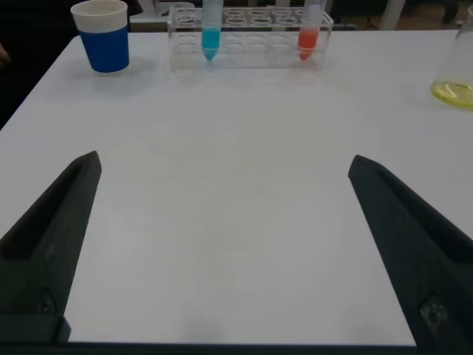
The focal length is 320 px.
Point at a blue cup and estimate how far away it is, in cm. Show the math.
Location: (101, 18)
Endpoints: (81, 37), (127, 35)
Apparent size = √((127 - 81)² + (37 - 35)²) = 46 px
Actual size ≈ 6.4 cm
Depth = focal length × actual size / apparent size = 320 × 6.4 / 46 = 44.5 cm
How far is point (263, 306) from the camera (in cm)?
23.2
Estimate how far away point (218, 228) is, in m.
0.28
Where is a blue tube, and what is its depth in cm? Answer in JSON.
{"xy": [210, 47], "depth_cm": 47.7}
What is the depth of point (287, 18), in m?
0.50
